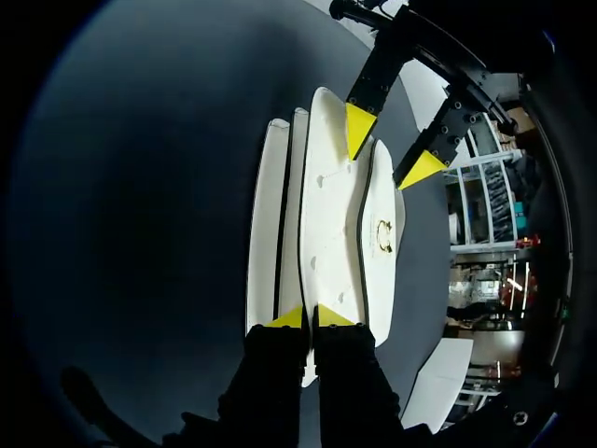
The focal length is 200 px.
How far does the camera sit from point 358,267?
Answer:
About 13.2 centimeters.
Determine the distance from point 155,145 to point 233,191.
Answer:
Somewhere around 7.1 centimeters.
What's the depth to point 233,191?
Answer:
It's roughly 13.4 centimeters from the lens.
